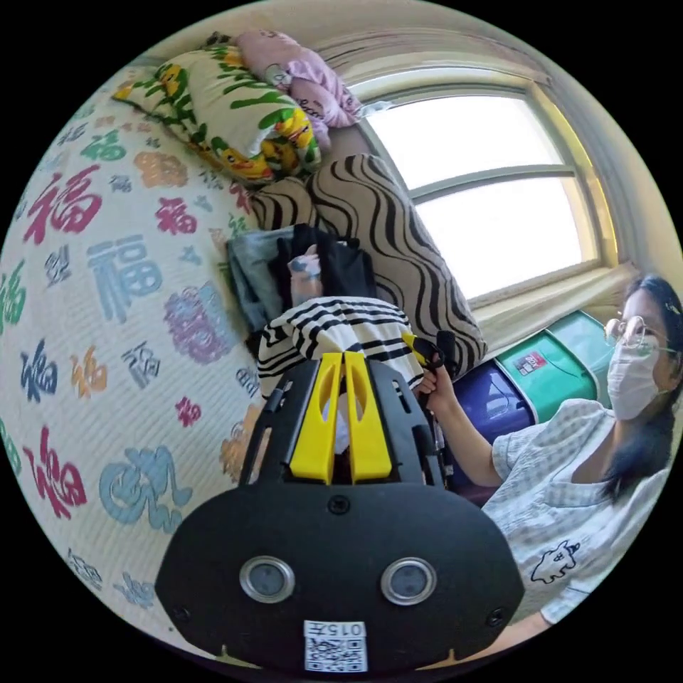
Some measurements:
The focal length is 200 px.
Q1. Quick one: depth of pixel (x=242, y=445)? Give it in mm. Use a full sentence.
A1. Pixel (x=242, y=445) sits 346 millimeters from the camera.

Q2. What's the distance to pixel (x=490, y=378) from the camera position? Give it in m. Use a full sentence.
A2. Pixel (x=490, y=378) has a depth from the camera of 0.679 meters.

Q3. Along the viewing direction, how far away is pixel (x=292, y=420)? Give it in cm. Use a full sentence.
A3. From the viewpoint of this photo, pixel (x=292, y=420) is 7.7 centimeters away.

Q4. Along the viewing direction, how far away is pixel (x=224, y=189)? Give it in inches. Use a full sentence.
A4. Pixel (x=224, y=189) appears at a camera distance of 17.9 inches.

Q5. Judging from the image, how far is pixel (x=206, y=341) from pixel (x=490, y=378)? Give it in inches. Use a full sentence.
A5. The direct distance between pixel (x=206, y=341) and pixel (x=490, y=378) works out to 37.2 inches.

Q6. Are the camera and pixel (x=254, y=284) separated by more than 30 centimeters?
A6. Yes

